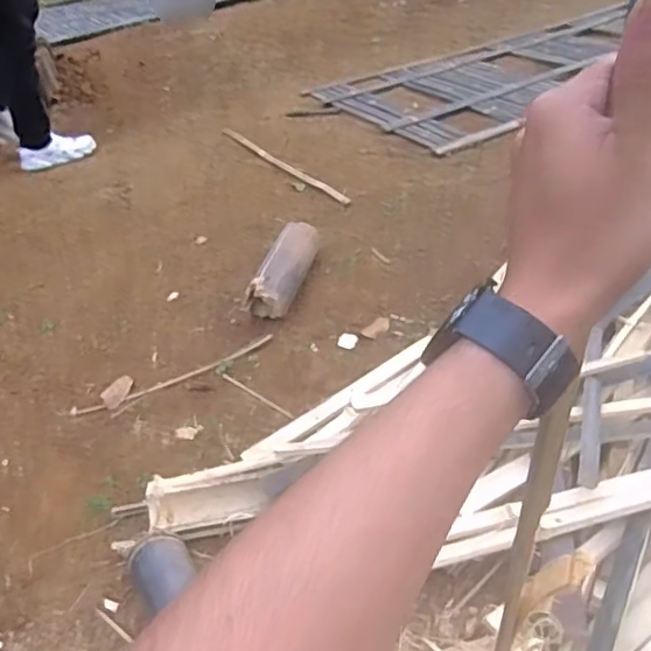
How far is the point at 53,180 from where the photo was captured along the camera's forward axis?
2.325 metres

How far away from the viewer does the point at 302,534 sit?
227 mm

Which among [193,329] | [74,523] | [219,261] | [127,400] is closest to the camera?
[74,523]

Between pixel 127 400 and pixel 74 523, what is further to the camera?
pixel 127 400

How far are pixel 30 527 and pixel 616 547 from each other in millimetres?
936

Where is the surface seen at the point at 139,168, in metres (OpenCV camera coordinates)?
(-0.670, -0.563, 2.373)

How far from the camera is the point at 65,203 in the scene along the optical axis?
2.203m

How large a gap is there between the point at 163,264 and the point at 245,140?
2.905ft

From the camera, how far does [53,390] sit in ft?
4.614

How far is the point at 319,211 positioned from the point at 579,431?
1.113 meters

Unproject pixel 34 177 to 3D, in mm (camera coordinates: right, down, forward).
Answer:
(-1035, -524, 2332)

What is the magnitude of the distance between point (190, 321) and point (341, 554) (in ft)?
4.592

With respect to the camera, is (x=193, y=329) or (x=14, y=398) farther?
(x=193, y=329)

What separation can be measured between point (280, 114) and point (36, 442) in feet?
5.847

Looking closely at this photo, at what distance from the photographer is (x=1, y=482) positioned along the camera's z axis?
1200 millimetres

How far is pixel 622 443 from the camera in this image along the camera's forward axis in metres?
1.107

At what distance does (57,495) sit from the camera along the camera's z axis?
1.158m

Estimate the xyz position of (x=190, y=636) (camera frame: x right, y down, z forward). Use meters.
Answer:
(-0.044, 0.101, 0.209)

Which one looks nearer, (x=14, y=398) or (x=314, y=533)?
(x=314, y=533)

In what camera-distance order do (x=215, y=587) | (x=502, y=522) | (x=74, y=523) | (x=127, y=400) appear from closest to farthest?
(x=215, y=587)
(x=502, y=522)
(x=74, y=523)
(x=127, y=400)

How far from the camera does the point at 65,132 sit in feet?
8.368

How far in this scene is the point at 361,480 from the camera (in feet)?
0.783

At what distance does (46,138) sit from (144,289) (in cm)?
108.4
